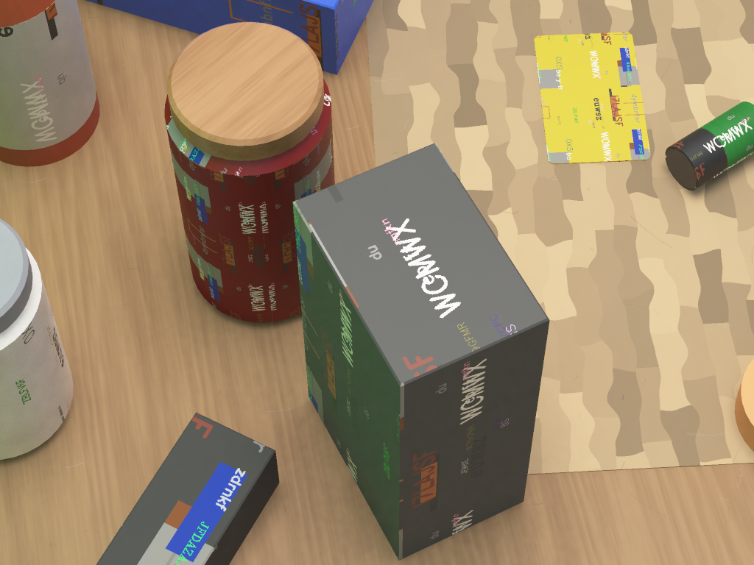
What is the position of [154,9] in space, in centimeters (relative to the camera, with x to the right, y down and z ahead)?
(-12.2, -15.0, 100.5)

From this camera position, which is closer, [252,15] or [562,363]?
[562,363]

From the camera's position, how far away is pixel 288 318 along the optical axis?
907 mm

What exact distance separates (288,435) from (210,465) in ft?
0.192

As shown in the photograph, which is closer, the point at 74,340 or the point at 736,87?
the point at 74,340

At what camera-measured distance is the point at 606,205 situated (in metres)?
0.948

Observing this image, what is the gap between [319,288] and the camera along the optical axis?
2.514 ft

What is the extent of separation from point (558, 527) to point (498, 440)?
88mm

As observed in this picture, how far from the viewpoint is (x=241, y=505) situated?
0.823 meters

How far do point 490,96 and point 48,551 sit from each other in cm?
33.8

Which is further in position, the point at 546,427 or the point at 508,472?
the point at 546,427

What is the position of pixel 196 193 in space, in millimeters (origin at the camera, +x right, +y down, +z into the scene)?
(-81, -40, 826)

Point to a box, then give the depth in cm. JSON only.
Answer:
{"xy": [419, 347], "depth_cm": 71.0}

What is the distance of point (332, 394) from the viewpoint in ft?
2.731

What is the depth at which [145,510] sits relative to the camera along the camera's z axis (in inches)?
32.33

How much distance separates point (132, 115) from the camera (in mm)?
982

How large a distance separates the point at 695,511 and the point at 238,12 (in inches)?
14.06

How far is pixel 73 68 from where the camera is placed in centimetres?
92.3

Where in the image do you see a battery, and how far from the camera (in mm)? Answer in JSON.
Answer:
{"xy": [713, 147], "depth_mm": 936}
